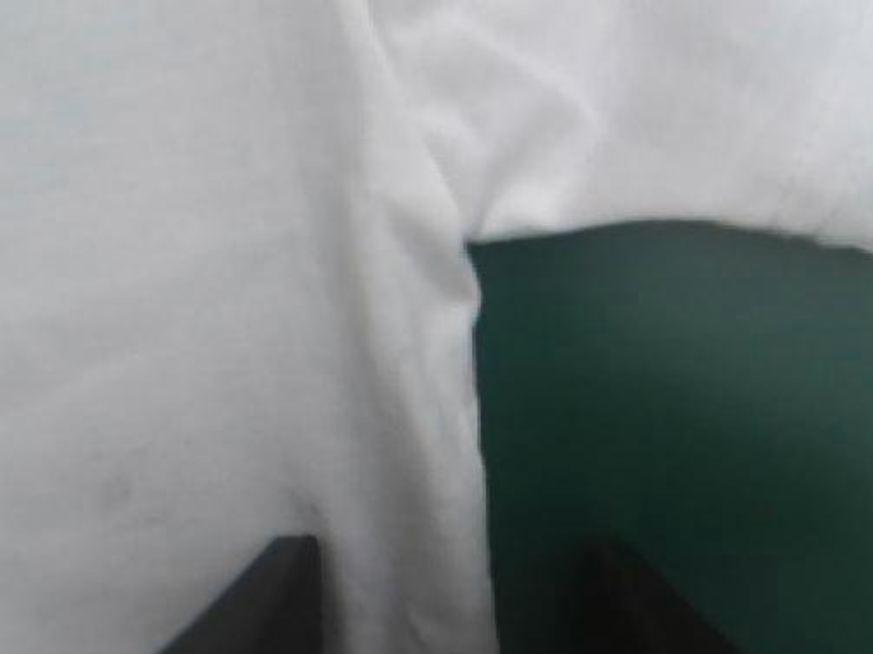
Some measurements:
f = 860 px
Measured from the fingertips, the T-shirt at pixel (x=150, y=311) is 6 centimeters away.
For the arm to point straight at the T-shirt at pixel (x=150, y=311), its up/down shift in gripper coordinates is 4 centimeters up.
